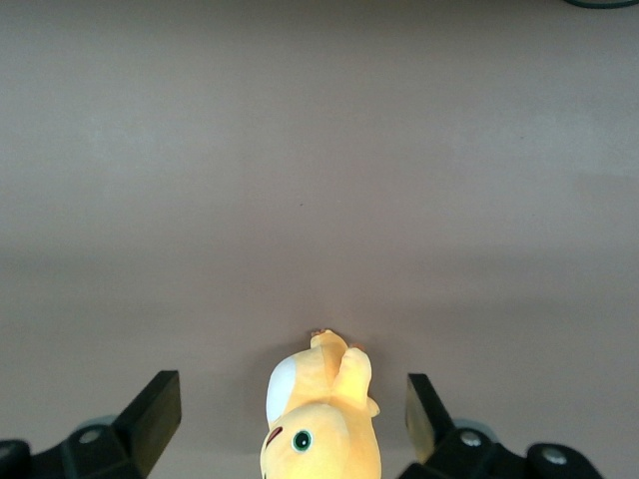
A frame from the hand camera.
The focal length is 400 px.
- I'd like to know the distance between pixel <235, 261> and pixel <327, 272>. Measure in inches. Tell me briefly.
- The 3D distance between pixel <235, 261> and pixel <327, 272> comes to 5.0 inches.
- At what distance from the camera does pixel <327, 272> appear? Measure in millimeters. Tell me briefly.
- From where the picture was taken, pixel <327, 272> is about 541 millimeters away.
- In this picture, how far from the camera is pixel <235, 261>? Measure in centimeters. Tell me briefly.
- The distance from the camera to pixel <235, 261> is 54.2 centimeters.
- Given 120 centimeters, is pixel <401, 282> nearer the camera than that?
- Yes
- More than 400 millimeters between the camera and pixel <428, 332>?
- Yes
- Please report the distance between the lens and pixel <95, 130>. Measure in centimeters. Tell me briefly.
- Measured from the camera, pixel <95, 130> is 52.8 centimeters away.
